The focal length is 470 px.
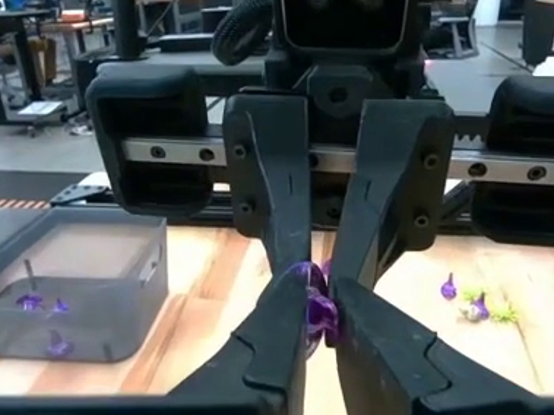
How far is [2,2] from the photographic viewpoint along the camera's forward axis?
12.408 ft

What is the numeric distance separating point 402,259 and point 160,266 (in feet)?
0.852

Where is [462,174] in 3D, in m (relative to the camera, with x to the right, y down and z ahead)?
(0.067, -0.012, 0.170)

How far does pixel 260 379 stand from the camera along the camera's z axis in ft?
0.201

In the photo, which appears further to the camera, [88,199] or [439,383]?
[88,199]

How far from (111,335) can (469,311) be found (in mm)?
315

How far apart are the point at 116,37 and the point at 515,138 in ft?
3.099

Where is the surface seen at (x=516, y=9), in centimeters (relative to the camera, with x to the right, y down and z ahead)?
(246.3, -203.5, 485.6)

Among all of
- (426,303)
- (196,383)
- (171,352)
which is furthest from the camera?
(426,303)

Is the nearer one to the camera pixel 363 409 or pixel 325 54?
pixel 363 409

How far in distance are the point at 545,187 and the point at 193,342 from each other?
1.048 ft

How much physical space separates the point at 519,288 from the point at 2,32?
4.395 metres

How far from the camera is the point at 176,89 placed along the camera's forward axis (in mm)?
172

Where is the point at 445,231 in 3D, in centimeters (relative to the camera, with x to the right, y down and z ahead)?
(20.1, 2.9, 56.6)

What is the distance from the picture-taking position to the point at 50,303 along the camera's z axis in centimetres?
46.5

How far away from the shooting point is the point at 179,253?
1.814ft

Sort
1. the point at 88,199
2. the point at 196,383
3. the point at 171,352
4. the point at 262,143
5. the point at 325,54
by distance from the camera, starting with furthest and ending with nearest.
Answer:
the point at 88,199, the point at 171,352, the point at 325,54, the point at 262,143, the point at 196,383

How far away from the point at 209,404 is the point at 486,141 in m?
0.160

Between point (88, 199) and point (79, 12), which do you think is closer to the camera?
point (88, 199)

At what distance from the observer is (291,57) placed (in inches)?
7.13

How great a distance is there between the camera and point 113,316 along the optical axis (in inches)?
14.71

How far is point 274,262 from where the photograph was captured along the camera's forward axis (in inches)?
5.01

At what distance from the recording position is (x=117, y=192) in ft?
0.641
